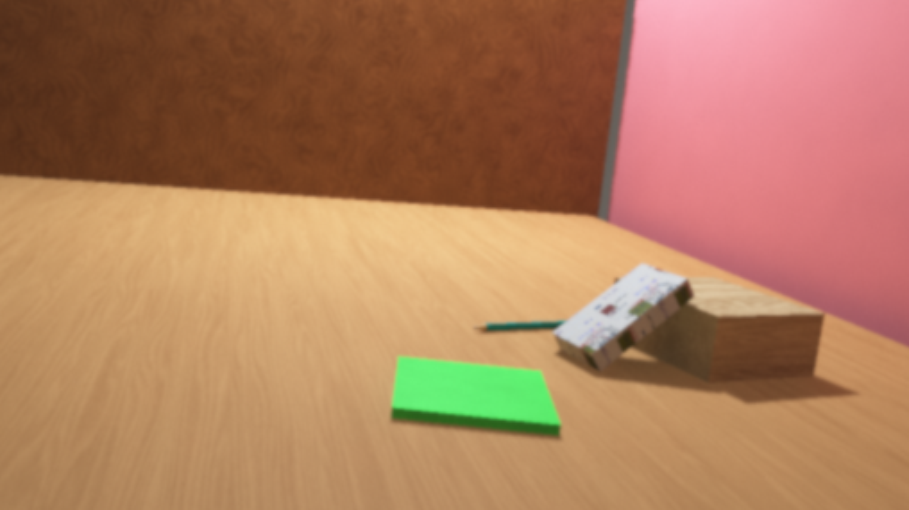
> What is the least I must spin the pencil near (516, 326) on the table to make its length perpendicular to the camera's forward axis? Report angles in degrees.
Around 29°
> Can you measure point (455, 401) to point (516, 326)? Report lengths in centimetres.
Around 21.5 centimeters
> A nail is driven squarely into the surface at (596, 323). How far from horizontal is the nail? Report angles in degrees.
Around 55°
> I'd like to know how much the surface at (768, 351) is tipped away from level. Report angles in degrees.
Around 90°
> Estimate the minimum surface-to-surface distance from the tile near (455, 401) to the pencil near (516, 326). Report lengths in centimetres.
Around 11.0 centimeters
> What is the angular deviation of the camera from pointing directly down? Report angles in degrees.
Around 79°
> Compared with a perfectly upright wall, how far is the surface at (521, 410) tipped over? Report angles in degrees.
Around 90°
